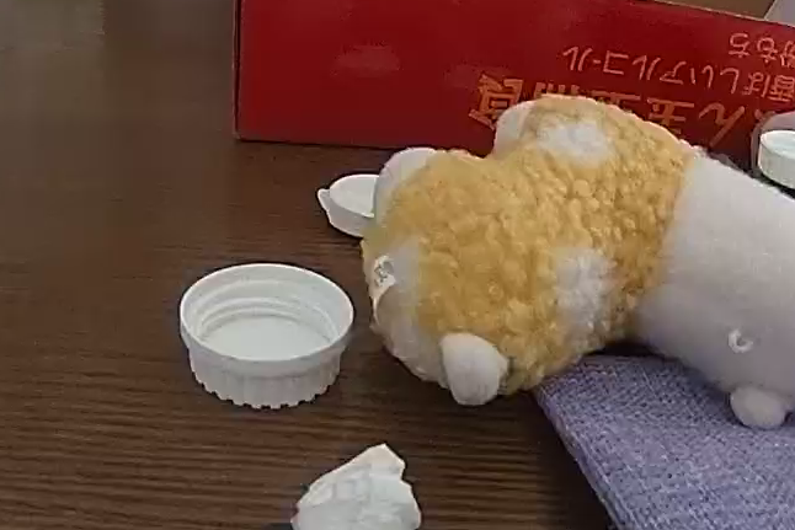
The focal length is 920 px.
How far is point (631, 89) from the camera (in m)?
0.33
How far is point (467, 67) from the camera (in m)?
0.32
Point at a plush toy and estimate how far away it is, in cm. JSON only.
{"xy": [625, 276], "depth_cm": 21.4}
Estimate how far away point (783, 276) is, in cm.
20.0
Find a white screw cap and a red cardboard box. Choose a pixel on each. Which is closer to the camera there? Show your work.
White screw cap: pixel (265, 332), depth ≈ 21.4 cm
Red cardboard box: pixel (501, 64), depth ≈ 32.1 cm
Compare the depths: 21.4 < 32.1
Answer: white screw cap
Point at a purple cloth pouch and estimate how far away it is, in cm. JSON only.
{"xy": [785, 472], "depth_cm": 17.7}
